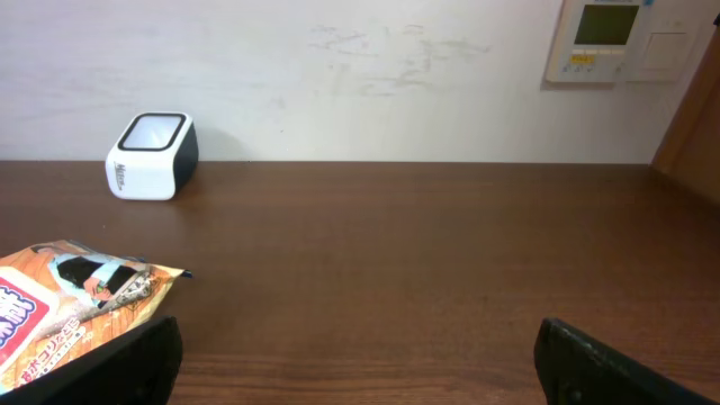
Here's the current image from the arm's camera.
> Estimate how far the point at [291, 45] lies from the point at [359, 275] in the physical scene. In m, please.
0.362 m
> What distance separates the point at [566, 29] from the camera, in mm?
538 mm
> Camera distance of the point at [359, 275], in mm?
374 mm
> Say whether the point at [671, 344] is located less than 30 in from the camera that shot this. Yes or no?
yes
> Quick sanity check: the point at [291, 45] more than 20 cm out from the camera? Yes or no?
yes
